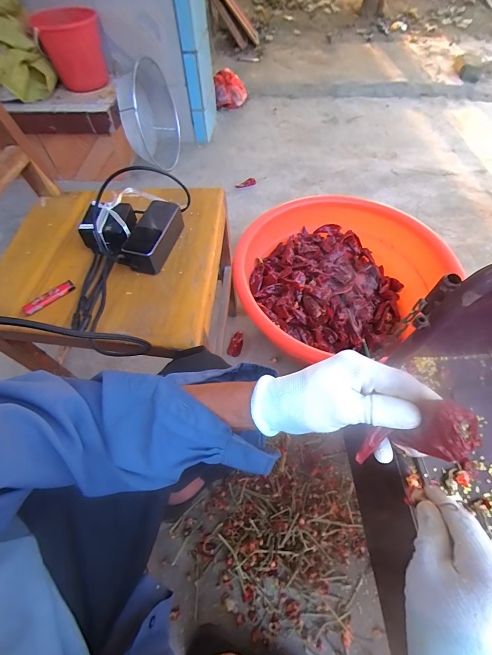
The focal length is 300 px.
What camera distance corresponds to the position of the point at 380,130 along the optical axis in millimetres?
1499

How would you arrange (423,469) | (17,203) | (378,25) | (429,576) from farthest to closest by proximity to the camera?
(378,25)
(17,203)
(423,469)
(429,576)

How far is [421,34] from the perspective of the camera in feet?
6.45

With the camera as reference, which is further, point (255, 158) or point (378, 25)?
point (378, 25)

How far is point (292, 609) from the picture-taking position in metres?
0.61

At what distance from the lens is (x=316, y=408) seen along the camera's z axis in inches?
9.99

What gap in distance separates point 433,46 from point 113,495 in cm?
278.8

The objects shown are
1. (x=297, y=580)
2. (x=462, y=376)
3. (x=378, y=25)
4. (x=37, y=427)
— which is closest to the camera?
(x=37, y=427)

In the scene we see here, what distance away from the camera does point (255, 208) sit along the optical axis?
1.25m

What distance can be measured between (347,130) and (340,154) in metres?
0.21

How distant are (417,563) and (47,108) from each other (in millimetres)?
1617

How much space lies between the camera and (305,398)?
0.25 metres

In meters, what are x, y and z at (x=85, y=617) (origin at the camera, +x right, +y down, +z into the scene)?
(-0.175, 0.315, 0.329)

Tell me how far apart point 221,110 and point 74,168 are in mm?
841

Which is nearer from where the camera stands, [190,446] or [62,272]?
[190,446]

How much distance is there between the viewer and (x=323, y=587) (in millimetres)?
623

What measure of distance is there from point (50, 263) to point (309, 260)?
0.65 m

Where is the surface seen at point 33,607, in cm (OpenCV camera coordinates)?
(-20.2, 26.7, 28.8)

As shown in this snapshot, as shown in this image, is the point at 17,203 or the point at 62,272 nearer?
the point at 62,272

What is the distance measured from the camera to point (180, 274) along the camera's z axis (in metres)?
0.51

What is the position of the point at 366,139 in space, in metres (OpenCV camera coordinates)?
(0.580, -0.909, 1.462)

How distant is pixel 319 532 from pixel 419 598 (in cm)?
52.3

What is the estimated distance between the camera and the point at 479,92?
1649 millimetres
